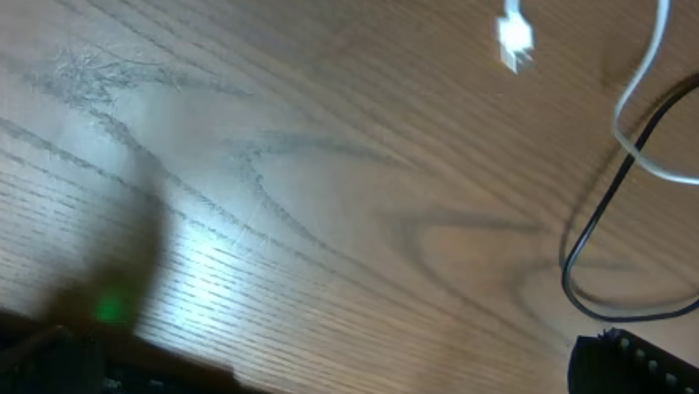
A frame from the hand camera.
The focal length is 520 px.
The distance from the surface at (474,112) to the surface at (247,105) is 5.2 inches.
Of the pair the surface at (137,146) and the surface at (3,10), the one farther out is the surface at (137,146).
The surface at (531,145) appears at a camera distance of 12.7 inches.
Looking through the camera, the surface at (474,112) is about 12.0 inches away.
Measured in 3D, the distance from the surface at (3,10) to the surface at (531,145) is 11.7 inches.
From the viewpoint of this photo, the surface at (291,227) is 12.6 inches away.
